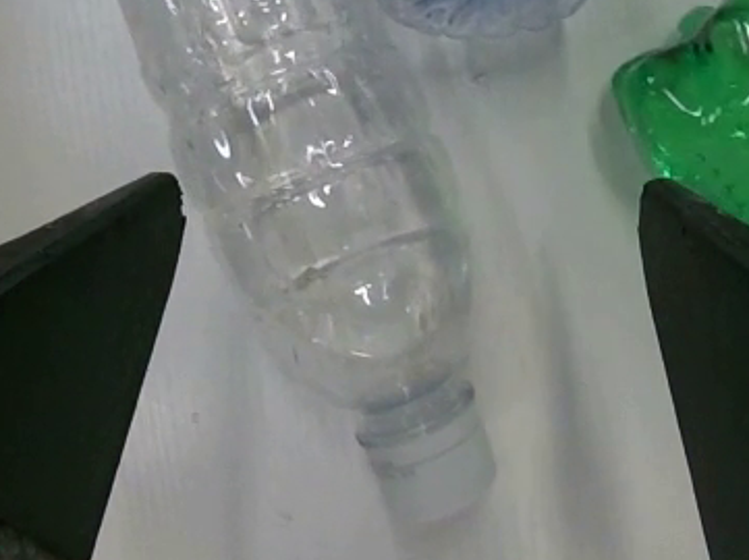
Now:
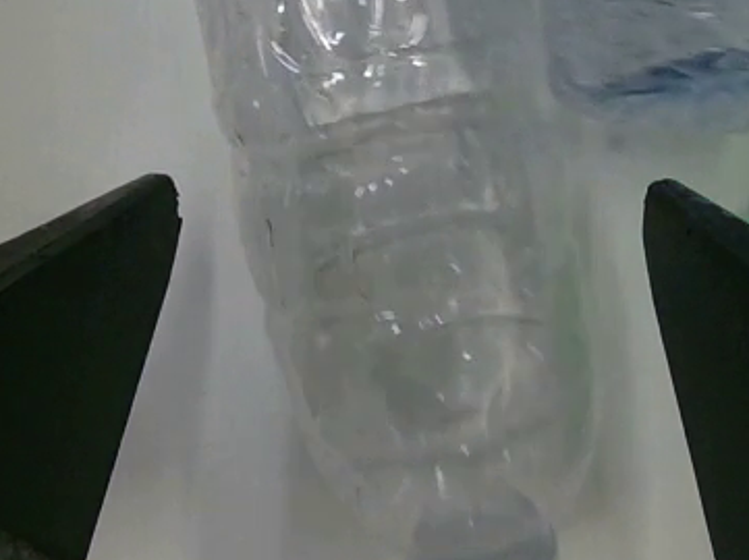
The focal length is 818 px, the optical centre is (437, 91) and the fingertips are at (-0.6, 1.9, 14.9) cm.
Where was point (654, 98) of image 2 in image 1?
[463, 3]
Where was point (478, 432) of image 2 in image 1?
[413, 337]
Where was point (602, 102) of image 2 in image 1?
[429, 14]
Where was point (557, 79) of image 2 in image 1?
out of view
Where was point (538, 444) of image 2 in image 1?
[450, 325]
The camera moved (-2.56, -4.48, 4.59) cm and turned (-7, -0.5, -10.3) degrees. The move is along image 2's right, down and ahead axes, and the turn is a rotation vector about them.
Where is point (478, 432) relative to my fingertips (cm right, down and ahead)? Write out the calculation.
In image 1: (413, 337)
Lens distortion: small
With the camera's turn undone = (413, 337) rotated by (7, 0.5, 10.3) degrees = (387, 225)
Disparity in y = 225 - 432 = -207 px
Pixels from centre = 225 - 91 = 134 px
Depth = (focal length × move down - pixels from centre × move ahead) / disparity = (818 × (-4.48) - 134 × 4.59) / (-207) = (-3664.64 - 615.06) / (-207) = -4279.7 / (-207) = 20.7 cm
Right of the camera = (x - centre x) × depth / focal length = (478 - 437) × 20.7 / 818 = 1.0 cm
Down from the camera = (y - centre y) × depth / focal length = (432 - 91) × 20.7 / 818 = 8.6 cm
From the fingertips = (right, down, depth) - fingertips = (1.0, 8.6, 20.7) - (-0.6, 1.9, 14.9) = (1.6, 6.7, 5.8) cm
If I closed now, would that point be between the fingertips? no
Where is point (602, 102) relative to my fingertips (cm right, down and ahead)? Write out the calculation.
In image 1: (429, 14)
Lens distortion: small
With the camera's turn undone = (429, 14) rotated by (7, 0.5, 10.3) degrees = (459, -88)
Disparity in y = -88 - 102 = -190 px
Pixels from centre = -88 - 91 = -179 px
Depth = (focal length × move down - pixels from centre × move ahead) / disparity = (818 × (-4.48) - (-179) × 4.59) / (-190) = (-3664.64 - (-821.61)) / (-190) = -2843.03 / (-190) = 15.0 cm
Right of the camera = (x - centre x) × depth / focal length = (602 - 437) × 15.0 / 818 = 3.0 cm
Down from the camera = (y - centre y) × depth / focal length = (102 - 91) × 15.0 / 818 = 0.2 cm
From the fingertips = (right, down, depth) - fingertips = (3.0, 0.2, 15.0) - (-0.6, 1.9, 14.9) = (3.6, -1.7, 0.1) cm
If I closed now, would that point be between the fingertips? maybe
